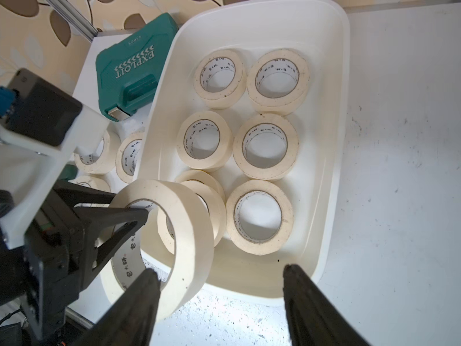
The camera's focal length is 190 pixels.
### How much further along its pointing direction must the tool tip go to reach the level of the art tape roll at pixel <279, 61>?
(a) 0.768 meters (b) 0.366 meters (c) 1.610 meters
(b) 0.366 meters

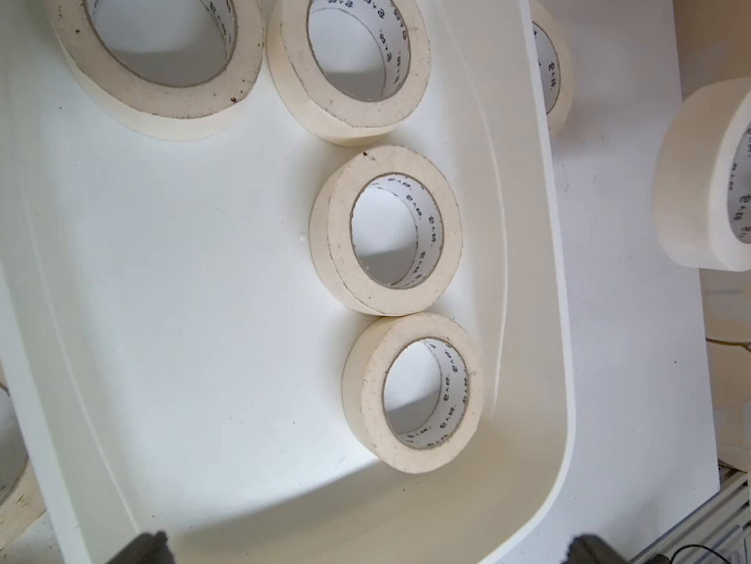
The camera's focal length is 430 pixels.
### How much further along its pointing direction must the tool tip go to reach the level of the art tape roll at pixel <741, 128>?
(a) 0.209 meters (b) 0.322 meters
(a) 0.209 meters

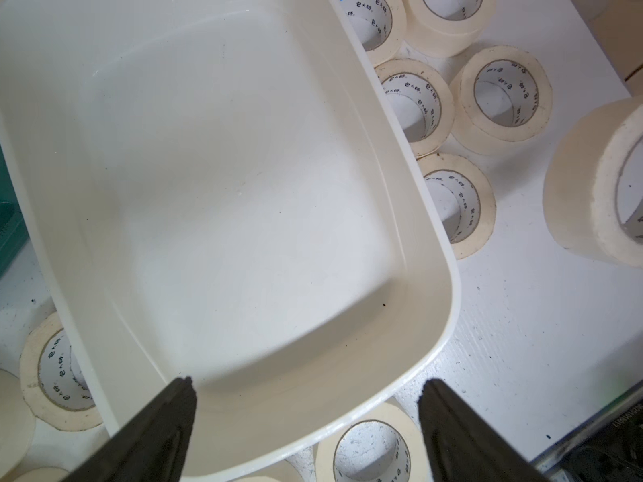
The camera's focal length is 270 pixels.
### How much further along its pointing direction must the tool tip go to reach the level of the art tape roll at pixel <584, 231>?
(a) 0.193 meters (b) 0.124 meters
(b) 0.124 meters

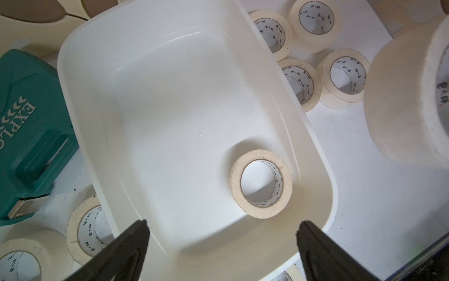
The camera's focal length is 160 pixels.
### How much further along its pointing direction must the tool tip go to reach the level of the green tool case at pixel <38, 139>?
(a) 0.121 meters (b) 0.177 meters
(b) 0.177 meters

